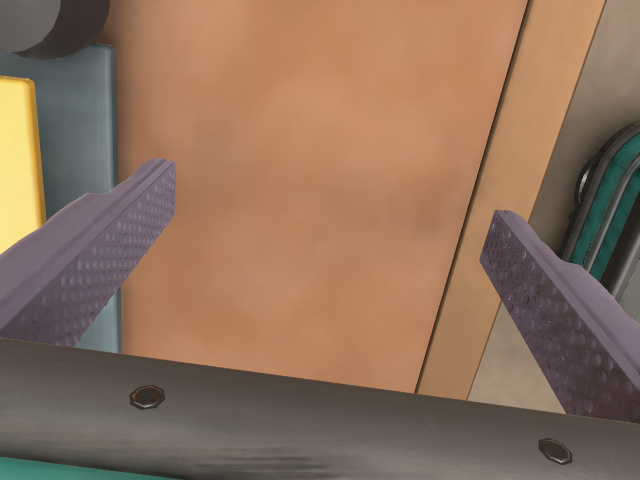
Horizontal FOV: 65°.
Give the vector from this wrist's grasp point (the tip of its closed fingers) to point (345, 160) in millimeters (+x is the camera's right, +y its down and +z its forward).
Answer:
(6, -24, 17)

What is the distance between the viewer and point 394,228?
23.8 centimetres

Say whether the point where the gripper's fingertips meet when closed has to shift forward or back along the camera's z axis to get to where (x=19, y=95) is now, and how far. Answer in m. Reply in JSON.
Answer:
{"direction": "back", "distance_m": 0.039}

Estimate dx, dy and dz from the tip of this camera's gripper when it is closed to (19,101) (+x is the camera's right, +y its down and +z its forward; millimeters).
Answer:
(-106, -35, -39)

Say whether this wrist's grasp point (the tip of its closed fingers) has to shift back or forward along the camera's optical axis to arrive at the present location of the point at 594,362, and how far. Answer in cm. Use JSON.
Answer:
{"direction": "back", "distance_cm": 8.4}

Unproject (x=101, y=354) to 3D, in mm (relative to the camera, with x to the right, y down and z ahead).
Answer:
(-33, 17, 77)

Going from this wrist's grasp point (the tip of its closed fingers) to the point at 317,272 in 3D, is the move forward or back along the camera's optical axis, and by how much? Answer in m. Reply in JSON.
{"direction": "forward", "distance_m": 0.041}

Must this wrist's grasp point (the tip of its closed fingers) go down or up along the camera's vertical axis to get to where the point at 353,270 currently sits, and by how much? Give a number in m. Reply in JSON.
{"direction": "down", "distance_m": 0.026}

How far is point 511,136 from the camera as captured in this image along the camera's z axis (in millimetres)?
217

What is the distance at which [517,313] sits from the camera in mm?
171

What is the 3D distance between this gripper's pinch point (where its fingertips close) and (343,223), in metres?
0.03

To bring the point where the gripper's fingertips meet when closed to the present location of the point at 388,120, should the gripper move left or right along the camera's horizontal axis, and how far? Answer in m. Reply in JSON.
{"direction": "right", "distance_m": 0.024}

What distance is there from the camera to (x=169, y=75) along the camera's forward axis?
21.2 centimetres

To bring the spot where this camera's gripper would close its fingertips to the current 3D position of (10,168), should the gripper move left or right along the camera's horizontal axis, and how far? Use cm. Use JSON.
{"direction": "left", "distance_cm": 11.4}

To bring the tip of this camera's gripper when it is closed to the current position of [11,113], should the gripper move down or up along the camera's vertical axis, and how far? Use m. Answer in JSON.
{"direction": "up", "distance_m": 0.031}

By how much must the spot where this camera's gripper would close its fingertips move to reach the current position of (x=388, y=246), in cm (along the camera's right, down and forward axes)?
(2.8, 1.4, 3.4)

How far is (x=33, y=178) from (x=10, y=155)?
0.01 metres

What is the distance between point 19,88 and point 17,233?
0.05m

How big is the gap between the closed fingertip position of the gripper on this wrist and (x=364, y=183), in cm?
3.0
